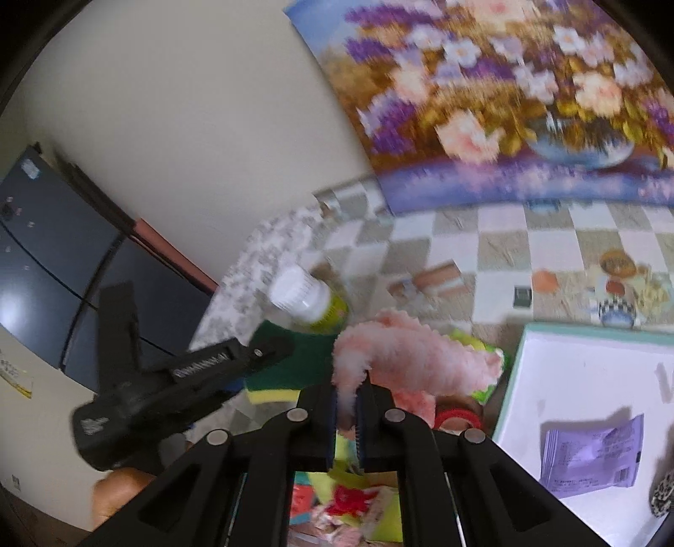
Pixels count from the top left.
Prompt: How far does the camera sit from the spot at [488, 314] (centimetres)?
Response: 23.6 centimeters

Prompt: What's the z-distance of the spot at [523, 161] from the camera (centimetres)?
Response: 23.2 centimeters

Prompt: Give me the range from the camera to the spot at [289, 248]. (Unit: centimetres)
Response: 54.0 centimeters

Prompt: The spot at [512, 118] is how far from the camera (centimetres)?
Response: 20.2 centimeters

